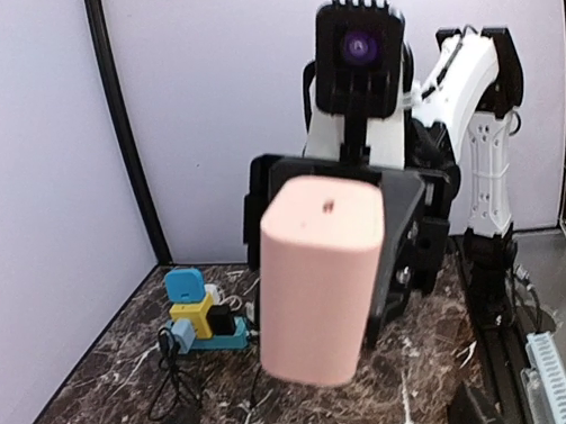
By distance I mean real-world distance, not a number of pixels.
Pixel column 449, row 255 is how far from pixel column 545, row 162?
Approximately 300 millimetres
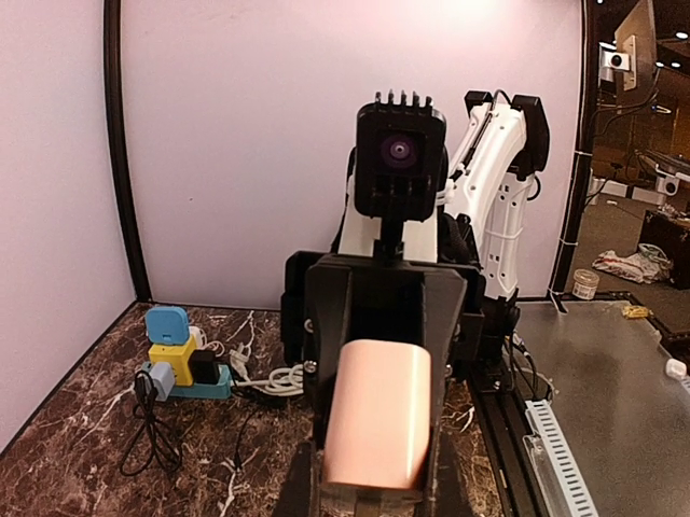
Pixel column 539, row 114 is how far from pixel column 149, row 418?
Approximately 616 millimetres
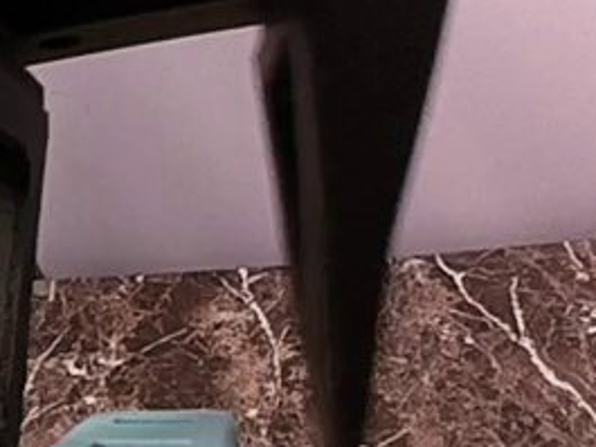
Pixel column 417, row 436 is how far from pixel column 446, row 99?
Approximately 304 millimetres
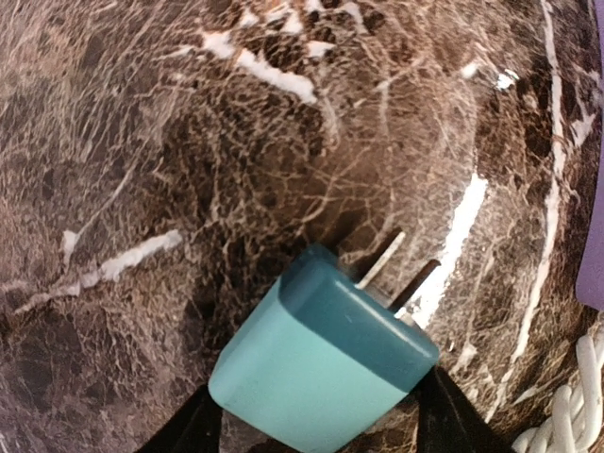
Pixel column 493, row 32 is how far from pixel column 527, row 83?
Approximately 21 millimetres
